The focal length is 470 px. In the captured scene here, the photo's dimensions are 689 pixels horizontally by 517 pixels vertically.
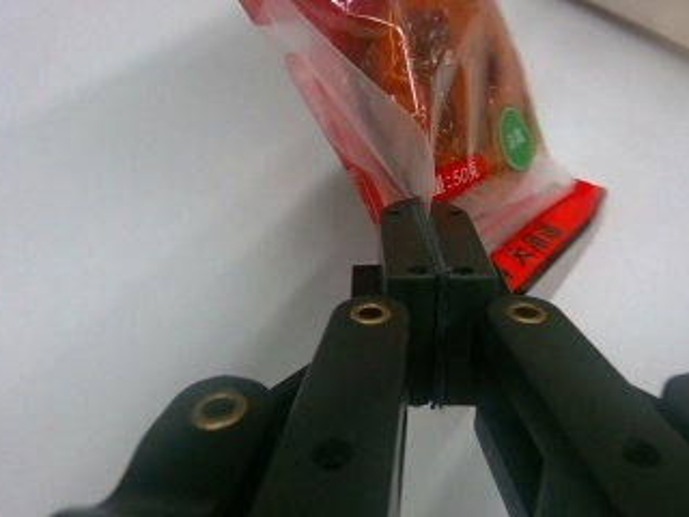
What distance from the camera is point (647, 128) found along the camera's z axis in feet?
0.57

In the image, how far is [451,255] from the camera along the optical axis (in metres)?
0.09

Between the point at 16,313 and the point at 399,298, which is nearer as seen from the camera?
the point at 399,298

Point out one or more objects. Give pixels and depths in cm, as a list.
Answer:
- pouch [440,98]: 11.4 cm

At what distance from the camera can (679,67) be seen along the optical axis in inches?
7.52

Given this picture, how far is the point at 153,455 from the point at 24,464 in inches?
3.21

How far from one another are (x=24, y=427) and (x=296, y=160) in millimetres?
103

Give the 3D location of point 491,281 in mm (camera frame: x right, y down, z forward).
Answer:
(25, 4, 78)

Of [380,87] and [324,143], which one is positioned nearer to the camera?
[380,87]

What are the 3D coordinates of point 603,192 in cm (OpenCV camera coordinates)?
(9.1, -2.3, 15.5)

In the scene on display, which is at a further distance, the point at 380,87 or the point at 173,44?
the point at 173,44

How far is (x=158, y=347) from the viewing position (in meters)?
0.13

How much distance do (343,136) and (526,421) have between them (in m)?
0.09

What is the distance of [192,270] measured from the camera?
0.14 m

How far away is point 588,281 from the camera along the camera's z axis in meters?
0.14

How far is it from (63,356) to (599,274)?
154 mm

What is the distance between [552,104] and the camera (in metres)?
0.18

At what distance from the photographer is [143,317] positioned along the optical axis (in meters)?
0.13
